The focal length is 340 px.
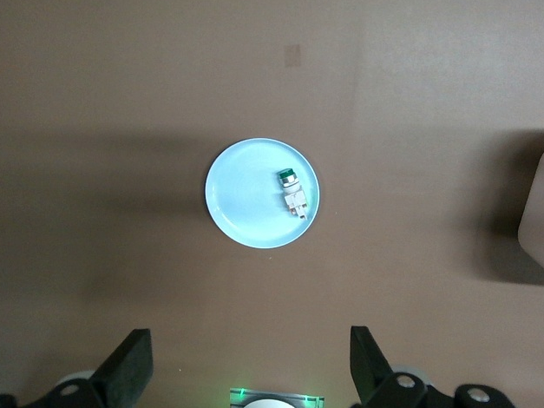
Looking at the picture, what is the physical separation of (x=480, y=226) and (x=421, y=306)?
0.570 feet

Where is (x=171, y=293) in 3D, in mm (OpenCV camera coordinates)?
(-190, 170, 633)

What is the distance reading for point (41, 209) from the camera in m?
0.601

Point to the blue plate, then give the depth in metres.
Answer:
(245, 195), 0.557 metres

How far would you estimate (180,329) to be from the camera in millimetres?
657

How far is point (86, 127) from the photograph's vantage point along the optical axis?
54.7cm

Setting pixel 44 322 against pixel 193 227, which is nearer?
pixel 193 227

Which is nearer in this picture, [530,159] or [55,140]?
[530,159]

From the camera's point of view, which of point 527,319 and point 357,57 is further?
point 527,319

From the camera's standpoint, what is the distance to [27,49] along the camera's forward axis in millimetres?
517

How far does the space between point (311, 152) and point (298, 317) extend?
308mm

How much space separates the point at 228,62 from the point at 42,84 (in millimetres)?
302

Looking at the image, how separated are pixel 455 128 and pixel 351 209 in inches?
7.74

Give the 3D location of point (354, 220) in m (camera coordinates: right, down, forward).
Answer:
(0.137, 0.028, 0.557)

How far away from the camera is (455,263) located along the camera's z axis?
0.564 m

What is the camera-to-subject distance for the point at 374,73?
0.485m

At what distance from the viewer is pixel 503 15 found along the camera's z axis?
44.9 centimetres

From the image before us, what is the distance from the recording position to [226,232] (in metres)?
0.566
